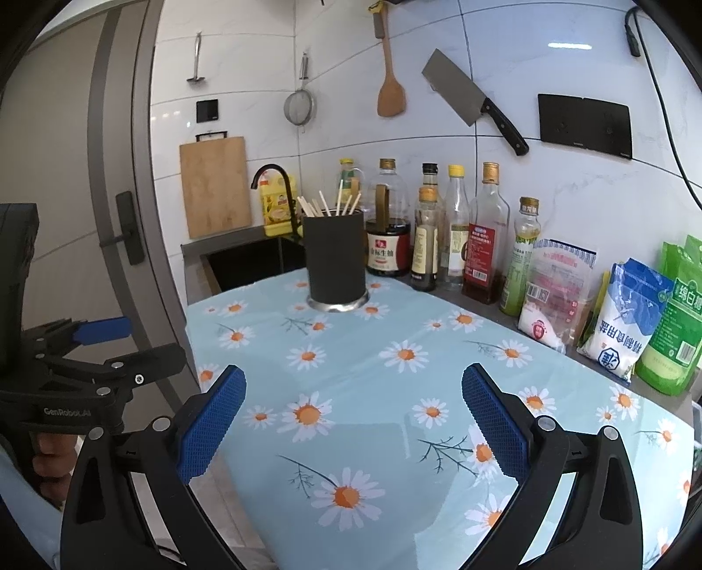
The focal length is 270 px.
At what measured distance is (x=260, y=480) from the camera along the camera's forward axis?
0.630 feet

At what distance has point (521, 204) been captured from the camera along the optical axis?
35.9cm

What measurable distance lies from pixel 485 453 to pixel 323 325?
0.998 ft

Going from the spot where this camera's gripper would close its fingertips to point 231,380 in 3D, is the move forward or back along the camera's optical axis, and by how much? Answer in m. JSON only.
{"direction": "back", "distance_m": 0.034}

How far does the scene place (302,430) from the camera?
0.249m

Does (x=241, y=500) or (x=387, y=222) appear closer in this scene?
(x=241, y=500)

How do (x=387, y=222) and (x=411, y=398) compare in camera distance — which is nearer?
(x=411, y=398)

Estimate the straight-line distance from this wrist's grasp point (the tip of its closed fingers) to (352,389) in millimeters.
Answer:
189

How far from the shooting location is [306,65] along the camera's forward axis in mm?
755

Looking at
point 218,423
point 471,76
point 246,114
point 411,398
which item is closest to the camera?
point 218,423

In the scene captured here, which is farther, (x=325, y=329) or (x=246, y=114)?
(x=246, y=114)

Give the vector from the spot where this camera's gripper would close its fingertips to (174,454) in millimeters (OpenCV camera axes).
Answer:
(-52, 11, -74)

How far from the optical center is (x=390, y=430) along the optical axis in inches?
9.66

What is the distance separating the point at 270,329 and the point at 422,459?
304 millimetres

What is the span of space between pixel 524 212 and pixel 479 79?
28.2cm

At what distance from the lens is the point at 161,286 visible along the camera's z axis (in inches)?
34.53

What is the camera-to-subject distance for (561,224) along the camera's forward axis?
0.341 metres

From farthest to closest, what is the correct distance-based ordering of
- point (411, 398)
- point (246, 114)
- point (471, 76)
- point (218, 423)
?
point (246, 114) → point (471, 76) → point (411, 398) → point (218, 423)

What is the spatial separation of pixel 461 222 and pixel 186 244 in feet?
3.034

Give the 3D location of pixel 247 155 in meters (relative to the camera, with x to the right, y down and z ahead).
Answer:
(-0.397, -0.525, 0.897)

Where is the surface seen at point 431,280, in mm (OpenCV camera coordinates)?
(157, -22, 511)

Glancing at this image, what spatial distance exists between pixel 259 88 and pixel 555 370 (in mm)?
1230

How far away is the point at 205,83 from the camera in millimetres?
675

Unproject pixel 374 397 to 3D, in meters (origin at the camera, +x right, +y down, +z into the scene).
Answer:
(0.028, 0.119, 0.288)

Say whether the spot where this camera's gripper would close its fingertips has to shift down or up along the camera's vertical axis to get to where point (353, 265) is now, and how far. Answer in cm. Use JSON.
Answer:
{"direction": "up", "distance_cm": 8.1}

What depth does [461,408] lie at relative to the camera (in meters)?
0.259

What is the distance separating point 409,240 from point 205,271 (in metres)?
0.568
